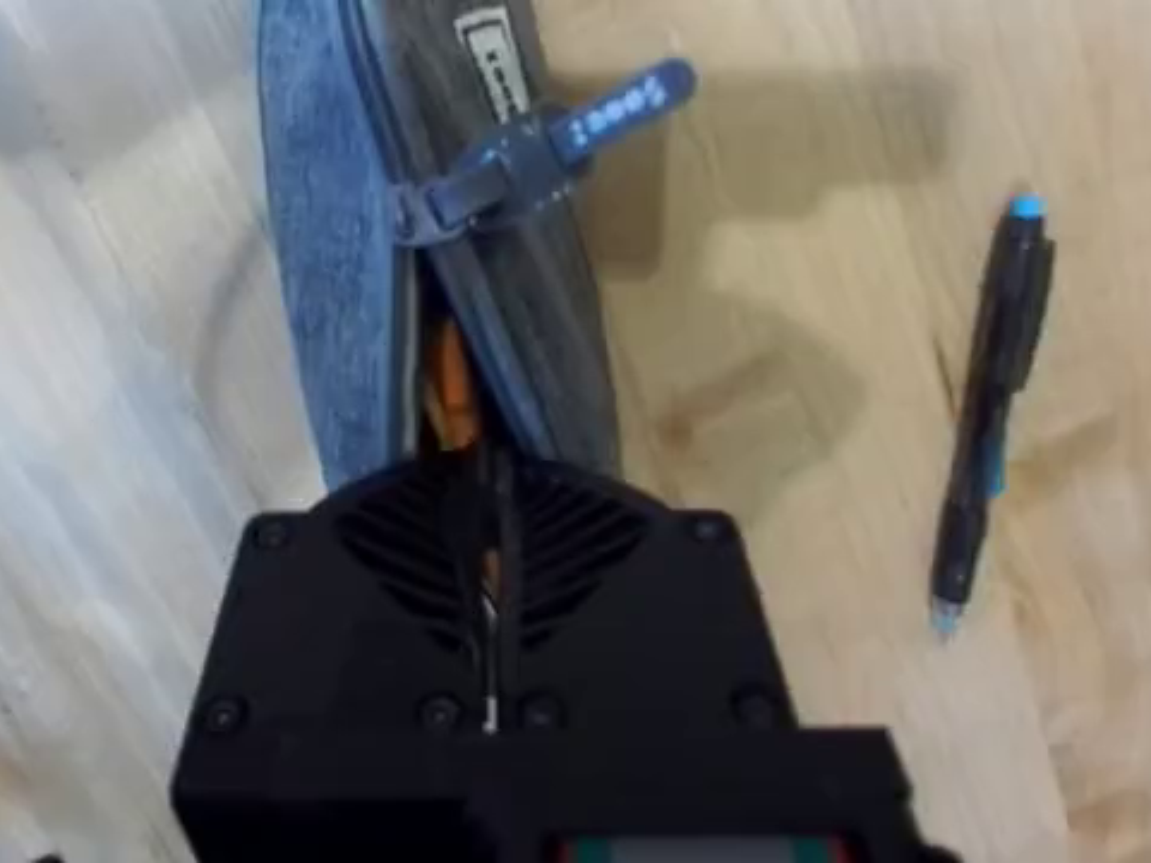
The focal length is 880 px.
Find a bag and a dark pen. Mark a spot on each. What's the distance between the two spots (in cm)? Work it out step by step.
Bag: at (428, 159), depth ≈ 18.8 cm
Dark pen: at (1017, 276), depth ≈ 26.3 cm
Gap in the image plane ≈ 17.3 cm
Depth gap = 26.3 - 18.8 = 7.5 cm
Distance = √(gap in the image plane² + depth gap²) = √(17.3² + 7.5²) = 18.9 cm
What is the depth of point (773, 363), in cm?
28.2
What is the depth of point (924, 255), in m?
0.269
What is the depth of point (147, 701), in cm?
33.4
